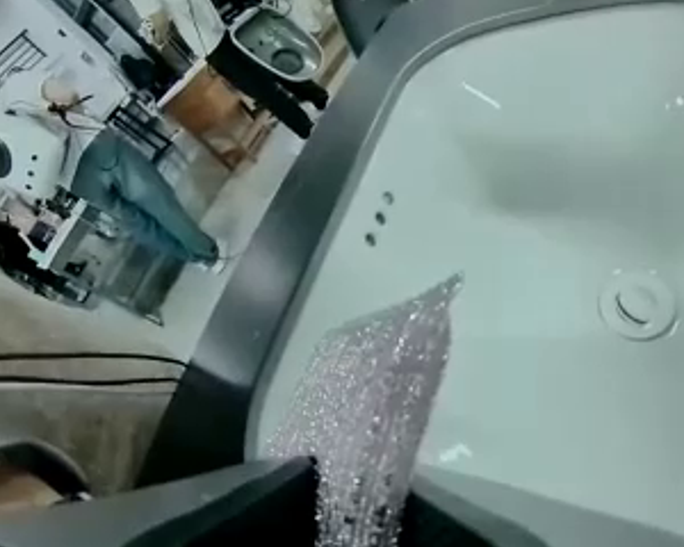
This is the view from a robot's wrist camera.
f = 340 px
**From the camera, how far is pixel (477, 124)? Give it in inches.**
approximately 11.6 inches

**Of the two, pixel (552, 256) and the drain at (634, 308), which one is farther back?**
pixel (552, 256)

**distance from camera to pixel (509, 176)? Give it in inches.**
approximately 11.6 inches

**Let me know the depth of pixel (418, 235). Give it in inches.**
approximately 11.0 inches

